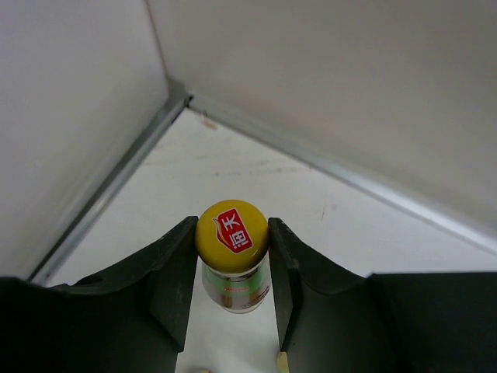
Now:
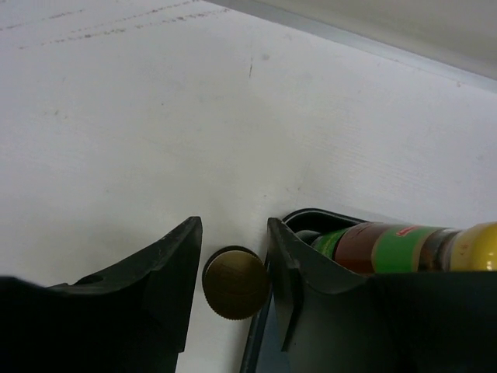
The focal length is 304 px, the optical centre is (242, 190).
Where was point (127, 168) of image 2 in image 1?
hidden
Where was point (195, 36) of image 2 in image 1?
[287, 184]
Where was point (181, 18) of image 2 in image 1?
[279, 170]
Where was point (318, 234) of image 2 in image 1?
hidden
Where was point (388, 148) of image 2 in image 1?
hidden
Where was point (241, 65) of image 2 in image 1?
[317, 210]
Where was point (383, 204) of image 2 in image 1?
hidden
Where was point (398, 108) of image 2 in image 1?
[429, 261]
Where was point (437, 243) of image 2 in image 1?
moved
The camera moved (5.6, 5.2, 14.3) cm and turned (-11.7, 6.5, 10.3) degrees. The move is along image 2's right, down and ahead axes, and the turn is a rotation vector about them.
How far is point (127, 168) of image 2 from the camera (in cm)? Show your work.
Same point in image 1: hidden, so can't triangulate
Depth by eye ~ 28.8 cm
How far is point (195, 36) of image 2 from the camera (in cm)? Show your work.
Same point in image 1: (287, 184)
Lens distortion: small
Corrected for the turn = (287, 184) rotated by (11.7, -6.5, -10.3) degrees = (246, 116)
Shift in y = 116 - 36 = 80 px
Pixels from centre = 116 - 190 = -74 px
Depth = (focal length * move down - pixels from centre * move ahead) / shift = (304 * 5.2 - (-74) * 14.3) / 80 = (1580.8 - (-1058.2)) / 80 = 2639 / 80 = 33.0 cm
